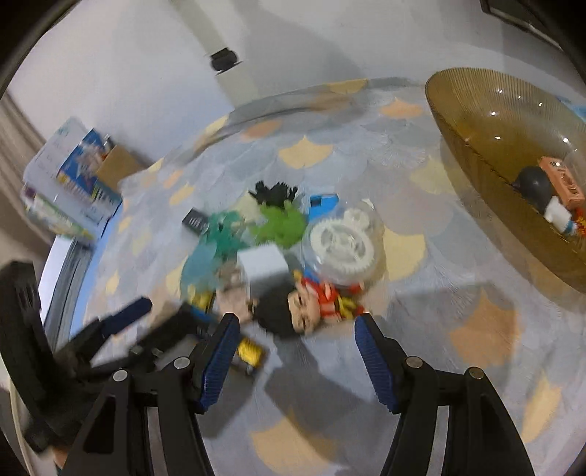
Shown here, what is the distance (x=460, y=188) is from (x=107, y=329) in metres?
0.328

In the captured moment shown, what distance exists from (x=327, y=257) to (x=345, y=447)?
11.7 centimetres

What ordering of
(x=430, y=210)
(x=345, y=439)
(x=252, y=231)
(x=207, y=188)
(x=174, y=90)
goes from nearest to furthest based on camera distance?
1. (x=345, y=439)
2. (x=430, y=210)
3. (x=252, y=231)
4. (x=207, y=188)
5. (x=174, y=90)

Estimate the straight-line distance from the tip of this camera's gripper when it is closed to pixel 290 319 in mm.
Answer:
4

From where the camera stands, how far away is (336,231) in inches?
5.31

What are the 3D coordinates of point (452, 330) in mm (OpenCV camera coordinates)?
(95, 44, 107)

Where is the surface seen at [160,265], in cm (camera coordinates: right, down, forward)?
(-16.2, 0.9, 23.5)

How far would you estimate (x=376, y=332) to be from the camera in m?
0.087

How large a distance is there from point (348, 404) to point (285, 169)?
21.5 cm

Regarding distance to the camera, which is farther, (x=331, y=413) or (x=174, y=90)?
(x=174, y=90)

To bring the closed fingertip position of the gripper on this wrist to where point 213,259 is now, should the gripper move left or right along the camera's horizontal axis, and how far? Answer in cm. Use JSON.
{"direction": "left", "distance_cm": 6.3}

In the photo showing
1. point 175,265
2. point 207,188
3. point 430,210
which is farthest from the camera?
point 207,188

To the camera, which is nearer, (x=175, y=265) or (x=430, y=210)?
(x=430, y=210)

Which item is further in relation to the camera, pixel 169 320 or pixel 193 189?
pixel 193 189

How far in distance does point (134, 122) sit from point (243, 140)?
0.329 meters

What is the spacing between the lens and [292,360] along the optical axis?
0.136 metres

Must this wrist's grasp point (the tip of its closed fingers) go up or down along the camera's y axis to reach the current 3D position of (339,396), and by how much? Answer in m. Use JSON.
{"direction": "down", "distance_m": 0.047}

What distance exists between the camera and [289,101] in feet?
0.800

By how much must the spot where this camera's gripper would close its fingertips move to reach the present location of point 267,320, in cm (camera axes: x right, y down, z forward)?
(-1.9, 0.2, 0.6)

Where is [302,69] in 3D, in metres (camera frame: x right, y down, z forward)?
(0.010, -0.291, 0.257)

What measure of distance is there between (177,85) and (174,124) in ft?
0.306

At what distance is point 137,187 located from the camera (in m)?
0.385

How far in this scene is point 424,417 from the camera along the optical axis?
4.4 centimetres

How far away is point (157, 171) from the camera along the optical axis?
365mm

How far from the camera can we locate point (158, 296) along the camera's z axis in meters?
0.212

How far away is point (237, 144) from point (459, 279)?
0.938ft

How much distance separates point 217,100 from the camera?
0.313 m
